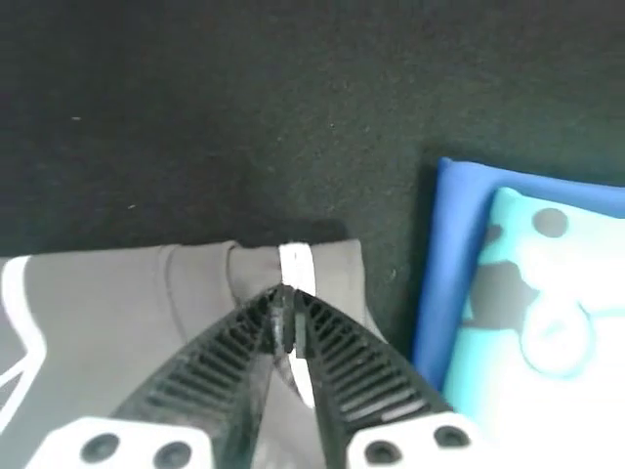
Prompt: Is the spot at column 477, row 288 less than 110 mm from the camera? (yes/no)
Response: no

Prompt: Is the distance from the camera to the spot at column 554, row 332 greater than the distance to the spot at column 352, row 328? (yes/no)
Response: yes

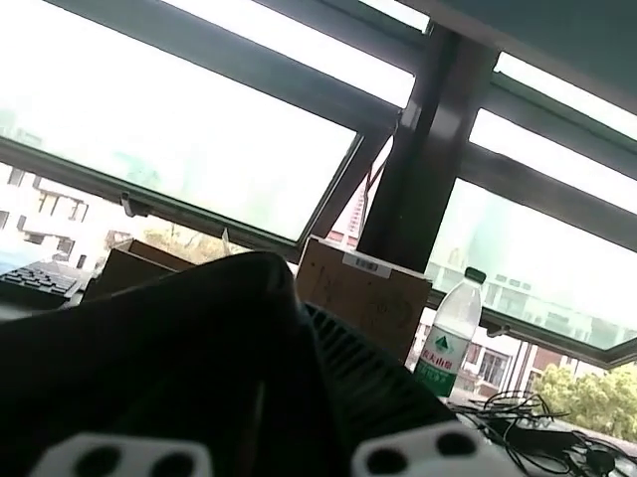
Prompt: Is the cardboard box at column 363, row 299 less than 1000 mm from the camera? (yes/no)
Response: yes

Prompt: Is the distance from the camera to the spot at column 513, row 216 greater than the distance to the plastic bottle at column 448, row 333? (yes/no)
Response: yes

